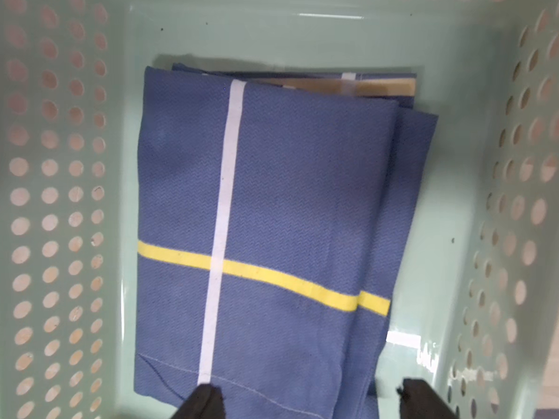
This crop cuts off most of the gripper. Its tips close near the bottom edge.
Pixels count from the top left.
**left or right of the jaws: the basket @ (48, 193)**
Left.

**How far ahead, along the approach direction, is the folded pillowcase from the gripper fingers, in centimeters?**
9.7 centimeters.

**is the folded pillowcase more right than the gripper fingers**
No.

**Would the basket remain out ahead of the end effector after it moves 6 centimeters forward?**
Yes.

